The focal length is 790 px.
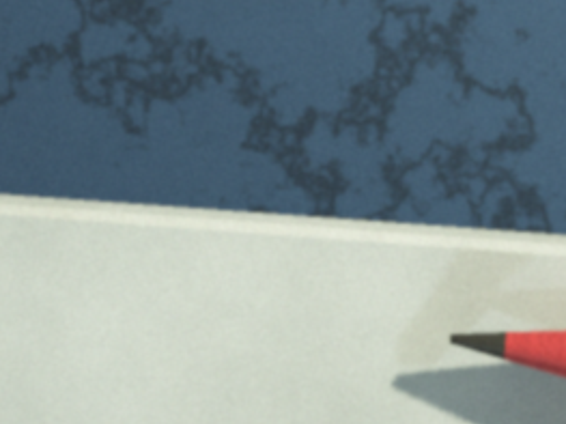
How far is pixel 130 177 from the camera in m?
1.065

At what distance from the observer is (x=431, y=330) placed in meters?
0.156

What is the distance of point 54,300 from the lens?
0.173m

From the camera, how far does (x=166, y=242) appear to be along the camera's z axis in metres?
0.167

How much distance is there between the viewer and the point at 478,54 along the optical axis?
3.147 feet

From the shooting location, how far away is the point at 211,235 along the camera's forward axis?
0.165 meters

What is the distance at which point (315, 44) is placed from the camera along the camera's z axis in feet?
3.292

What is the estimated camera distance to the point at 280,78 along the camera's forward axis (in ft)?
3.331

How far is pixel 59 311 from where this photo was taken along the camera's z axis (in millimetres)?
172
